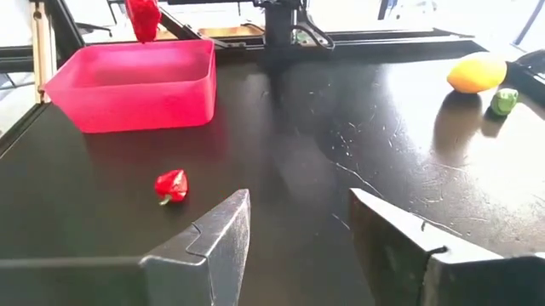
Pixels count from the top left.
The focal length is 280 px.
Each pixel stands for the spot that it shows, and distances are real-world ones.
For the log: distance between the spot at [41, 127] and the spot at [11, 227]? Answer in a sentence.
A string stretched from the spot at [41, 127] to the spot at [11, 227] would measure 16.4 centimeters.
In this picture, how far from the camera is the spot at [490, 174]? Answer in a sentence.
From the viewpoint of this photo, the spot at [490, 174] is 29.0 centimeters away.
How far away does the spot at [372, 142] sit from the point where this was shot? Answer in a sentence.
The picture puts the spot at [372, 142] at a depth of 33.1 centimeters.
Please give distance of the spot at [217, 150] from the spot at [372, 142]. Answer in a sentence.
The estimated distance from the spot at [372, 142] to the spot at [217, 150] is 18.3 centimeters.
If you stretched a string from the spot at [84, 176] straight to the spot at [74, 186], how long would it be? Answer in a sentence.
The spot at [74, 186] lies at a distance from the spot at [84, 176] of about 1.5 centimeters.
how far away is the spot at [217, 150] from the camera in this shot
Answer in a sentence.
In this image, the depth of the spot at [217, 150] is roughly 32.0 centimeters.
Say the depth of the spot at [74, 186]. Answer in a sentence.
Measured from the camera, the spot at [74, 186] is 28.0 centimeters away.
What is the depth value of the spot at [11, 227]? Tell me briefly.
The depth of the spot at [11, 227] is 24.4 centimeters.
